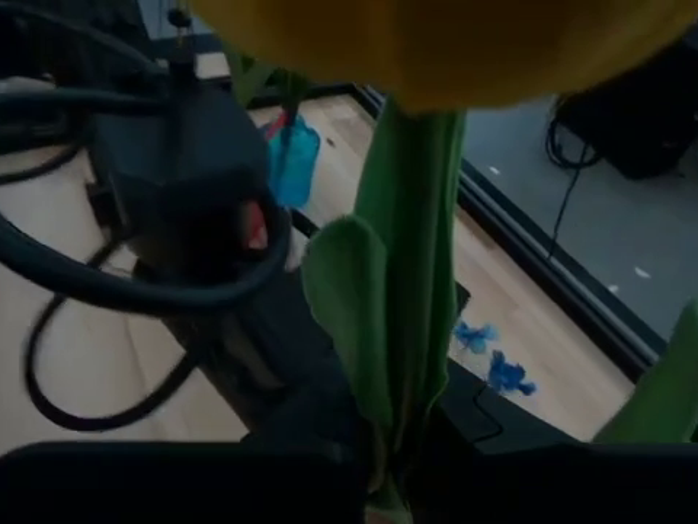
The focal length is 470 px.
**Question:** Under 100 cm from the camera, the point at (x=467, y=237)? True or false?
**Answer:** True

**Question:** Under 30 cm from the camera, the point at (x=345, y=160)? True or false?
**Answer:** False

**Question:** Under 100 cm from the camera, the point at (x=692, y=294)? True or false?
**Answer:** False

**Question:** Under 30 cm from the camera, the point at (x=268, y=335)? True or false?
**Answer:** True

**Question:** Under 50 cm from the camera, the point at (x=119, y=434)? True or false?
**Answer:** True

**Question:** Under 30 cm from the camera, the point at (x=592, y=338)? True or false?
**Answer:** False

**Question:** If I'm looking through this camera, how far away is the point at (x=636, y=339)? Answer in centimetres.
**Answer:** 44.0 cm

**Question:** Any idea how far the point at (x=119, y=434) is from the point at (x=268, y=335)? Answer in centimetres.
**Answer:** 23.2 cm

